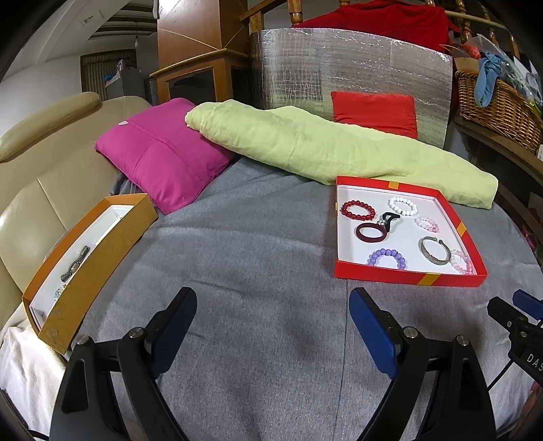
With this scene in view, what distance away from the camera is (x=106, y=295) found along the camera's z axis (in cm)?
25.9

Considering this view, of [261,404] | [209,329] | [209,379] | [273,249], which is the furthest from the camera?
[273,249]

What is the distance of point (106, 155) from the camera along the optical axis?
1.387ft

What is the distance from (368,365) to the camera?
16.8 centimetres

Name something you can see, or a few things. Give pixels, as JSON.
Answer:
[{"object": "orange box", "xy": [85, 268]}]

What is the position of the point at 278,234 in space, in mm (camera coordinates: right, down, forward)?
(11, 2, 338)

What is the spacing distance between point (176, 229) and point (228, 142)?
0.789 ft

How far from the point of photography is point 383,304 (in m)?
0.22

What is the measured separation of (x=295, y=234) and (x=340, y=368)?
216 millimetres

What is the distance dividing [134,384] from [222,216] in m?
0.36

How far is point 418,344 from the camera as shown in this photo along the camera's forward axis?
5.4 cm

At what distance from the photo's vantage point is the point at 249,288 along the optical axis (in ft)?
0.84

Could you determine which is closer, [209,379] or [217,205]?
[209,379]

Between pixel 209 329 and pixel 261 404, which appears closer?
pixel 261 404

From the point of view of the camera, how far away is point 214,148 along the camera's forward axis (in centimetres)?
49.3

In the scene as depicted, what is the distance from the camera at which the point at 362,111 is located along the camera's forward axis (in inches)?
30.10

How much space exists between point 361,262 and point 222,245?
0.21 m

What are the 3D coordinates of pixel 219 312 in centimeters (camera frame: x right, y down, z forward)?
(-6.2, 9.5, 23.3)
